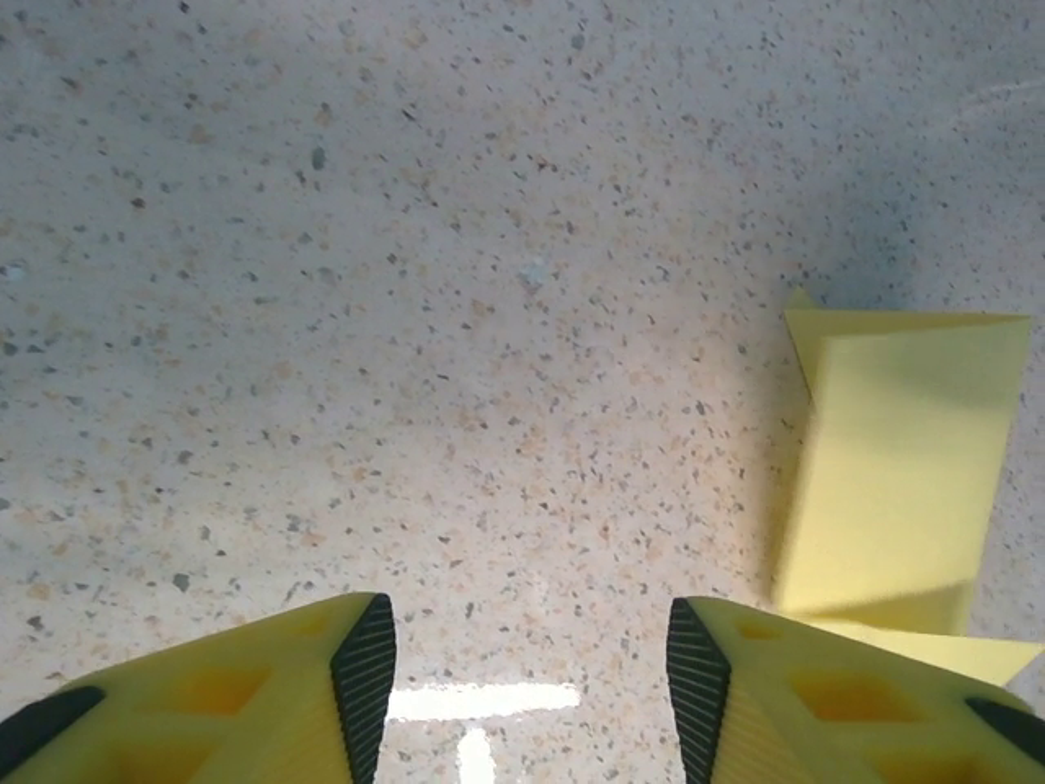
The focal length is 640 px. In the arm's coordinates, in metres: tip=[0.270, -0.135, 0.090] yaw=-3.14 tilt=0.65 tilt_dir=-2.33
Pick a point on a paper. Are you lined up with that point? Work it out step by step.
Paper: at (900, 489)
Going straight down, the gripper lands at: (388, 515)
Error right in the picture ≈ 0.169 m
Error up in the picture ≈ -0.002 m
Picture right, in the arm's axes = (cos(yaw), sin(yaw)) = (cos(-3.14), sin(-3.14)) = (-1.000, -0.002)
Picture up, in the arm's axes = (-sin(yaw), cos(yaw)) = (0.002, -1.000)
Move = error right × picture right + error up × picture up = 0.169 × (-1.000, -0.002) + (-0.002) × (0.002, -1.000) = (-0.169, 0.002) m
New position = tip + move = (0.270, -0.135) + (-0.169, 0.002) = (0.101, -0.133) m
Distance to move = √((-0.169)² + 0.002²) = 0.169 m
Lined up (within 0.02 m)? 0.169 ≥ 0.02, so no
